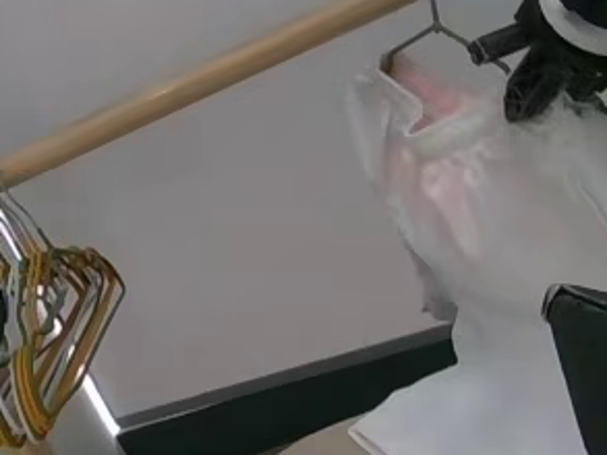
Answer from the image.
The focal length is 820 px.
How far does the camera sit from pixel (568, 331) (millimetres)?
Answer: Around 108 millimeters
Find the real distance, not the image one, between pixel (61, 360) and the wooden rail at pixel (199, 83). In millimetres, please.
Answer: Around 258 millimeters
Pixel (21, 435) — depth (millimetres)?
Answer: Around 594 millimeters
